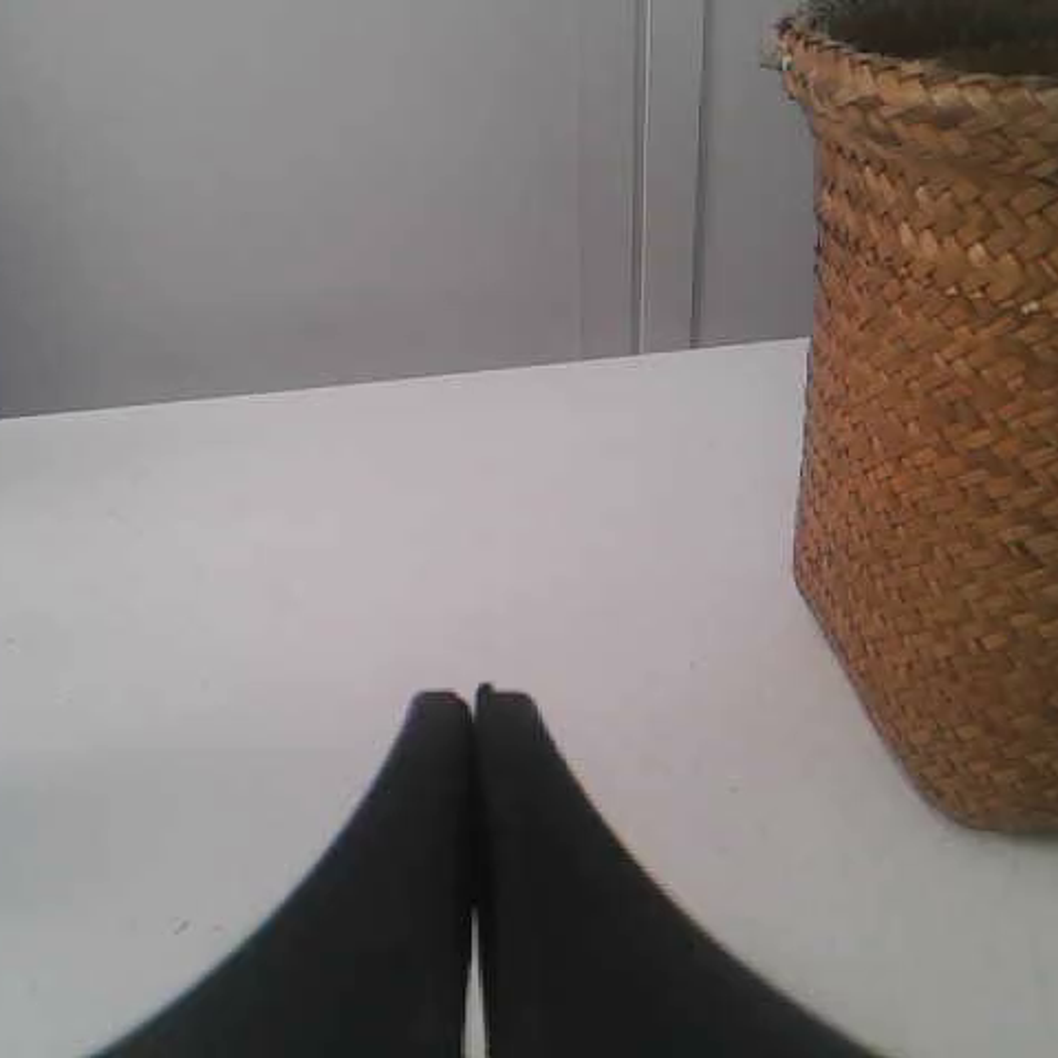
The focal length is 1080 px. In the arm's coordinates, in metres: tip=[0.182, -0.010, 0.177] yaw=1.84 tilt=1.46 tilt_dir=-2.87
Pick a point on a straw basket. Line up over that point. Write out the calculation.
Straw basket: at (979, 441)
Going straight down, the gripper lands: below the picture
Gap right in the picture ≈ 0.135 m
Gap up in the picture ≈ 0.167 m
Picture right, in the arm's axes = (cos(yaw), sin(yaw)) = (cos(1.84), sin(1.84)) = (-0.266, 0.964)
Picture up, in the arm's axes = (-sin(yaw), cos(yaw)) = (-0.964, -0.266)
Move = gap right * picture right + gap up * picture up = 0.135 * (-0.266, 0.964) + 0.167 * (-0.964, -0.266) = (-0.197, 0.086) m
Goal = tip + move = (0.182, -0.010) + (-0.197, 0.086) = (-0.015, 0.076) m
Length of the move = sqrt((-0.197)^2 + 0.086^2) = 0.215 m
Lined up before moving (within 0.02 m)? 0.215 >= 0.02, so no
